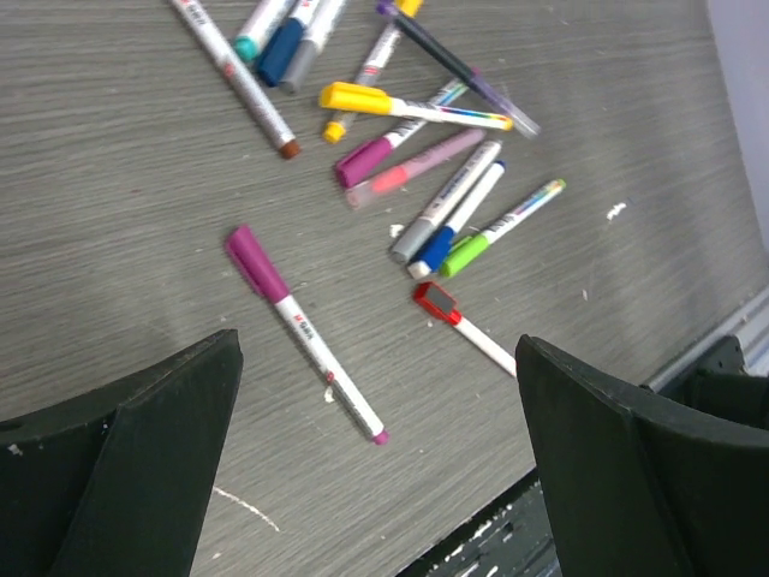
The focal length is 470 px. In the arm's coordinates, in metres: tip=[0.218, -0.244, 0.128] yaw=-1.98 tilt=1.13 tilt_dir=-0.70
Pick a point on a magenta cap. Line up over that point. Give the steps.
Magenta cap: pixel (244, 249)
Where the gripper would land: (265, 351)
Offset right in the image ≈ -0.016 m
Offset up in the image ≈ 0.050 m
Image right, in the arm's axes = (cos(yaw), sin(yaw)) = (cos(-1.98), sin(-1.98)) = (-0.398, -0.917)
Image up, in the arm's axes = (-sin(yaw), cos(yaw)) = (0.917, -0.398)
Move = offset right * image right + offset up * image up = -0.016 * (-0.398, -0.917) + 0.050 * (0.917, -0.398) = (0.052, -0.005) m
Target = tip + move = (0.218, -0.244) + (0.052, -0.005) = (0.270, -0.249) m
Distance to move = sqrt(0.052^2 + (-0.005)^2) = 0.052 m
Lined up already (within 0.02 m)? 0.052 >= 0.02, so no
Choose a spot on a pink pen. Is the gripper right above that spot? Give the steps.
Pink pen: pixel (362, 195)
Where the gripper would land: (265, 351)
Offset right in the image ≈ 0.048 m
Offset up in the image ≈ 0.091 m
Image right, in the arm's axes = (cos(yaw), sin(yaw)) = (cos(-1.98), sin(-1.98)) = (-0.398, -0.917)
Image up, in the arm's axes = (-sin(yaw), cos(yaw)) = (0.917, -0.398)
Move = offset right * image right + offset up * image up = 0.048 * (-0.398, -0.917) + 0.091 * (0.917, -0.398) = (0.064, -0.080) m
Target = tip + move = (0.218, -0.244) + (0.064, -0.080) = (0.282, -0.324) m
Distance to move = sqrt(0.064^2 + (-0.080)^2) = 0.102 m
Lined up (within 0.02 m)? 0.102 >= 0.02, so no
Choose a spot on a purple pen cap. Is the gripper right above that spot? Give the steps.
Purple pen cap: pixel (362, 161)
Where the gripper would land: (265, 351)
Offset right in the image ≈ 0.046 m
Offset up in the image ≈ 0.109 m
Image right, in the arm's axes = (cos(yaw), sin(yaw)) = (cos(-1.98), sin(-1.98)) = (-0.398, -0.917)
Image up, in the arm's axes = (-sin(yaw), cos(yaw)) = (0.917, -0.398)
Move = offset right * image right + offset up * image up = 0.046 * (-0.398, -0.917) + 0.109 * (0.917, -0.398) = (0.082, -0.086) m
Target = tip + move = (0.218, -0.244) + (0.082, -0.086) = (0.300, -0.330) m
Distance to move = sqrt(0.082^2 + (-0.086)^2) = 0.119 m
Lined up (within 0.02 m)? 0.119 >= 0.02, so no
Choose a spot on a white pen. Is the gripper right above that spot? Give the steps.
White pen: pixel (273, 126)
Where the gripper would land: (265, 351)
Offset right in the image ≈ -0.006 m
Offset up in the image ≈ 0.117 m
Image right, in the arm's axes = (cos(yaw), sin(yaw)) = (cos(-1.98), sin(-1.98)) = (-0.398, -0.917)
Image up, in the arm's axes = (-sin(yaw), cos(yaw)) = (0.917, -0.398)
Move = offset right * image right + offset up * image up = -0.006 * (-0.398, -0.917) + 0.117 * (0.917, -0.398) = (0.110, -0.041) m
Target = tip + move = (0.218, -0.244) + (0.110, -0.041) = (0.328, -0.285) m
Distance to move = sqrt(0.110^2 + (-0.041)^2) = 0.117 m
Lined up (within 0.02 m)? 0.117 >= 0.02, so no
